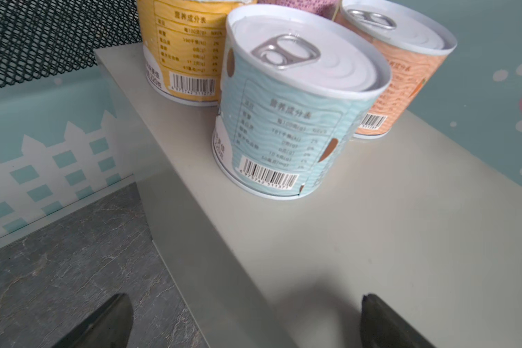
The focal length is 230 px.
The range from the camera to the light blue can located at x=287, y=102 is 89 millimeters.
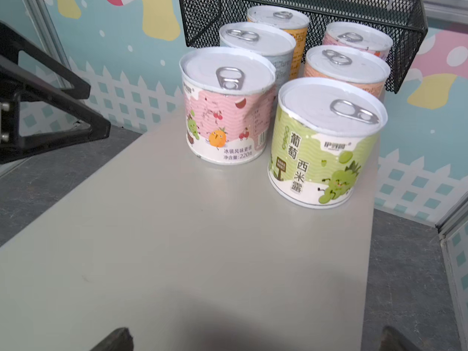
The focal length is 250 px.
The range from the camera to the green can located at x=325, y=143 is 155 millimeters.
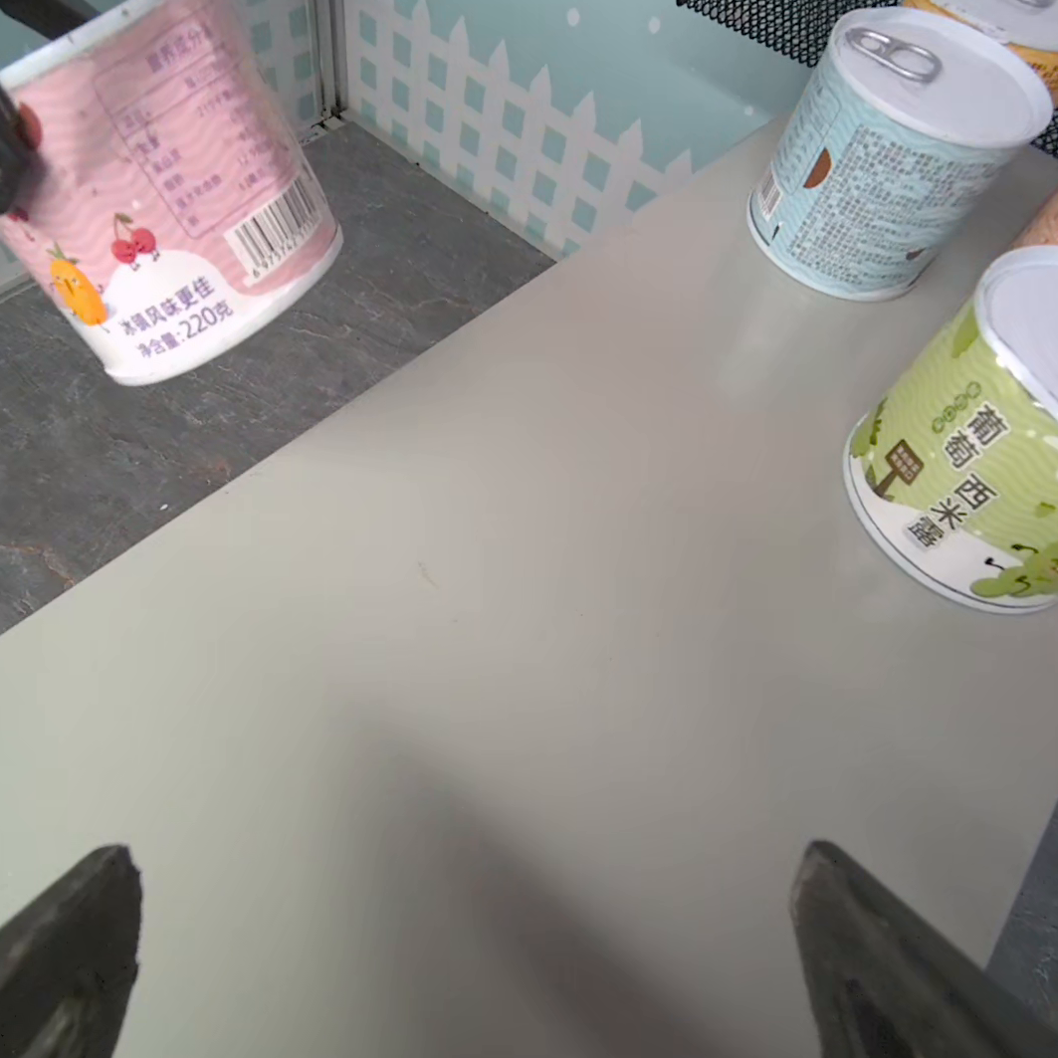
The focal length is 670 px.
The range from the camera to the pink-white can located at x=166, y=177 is 144 millimeters.
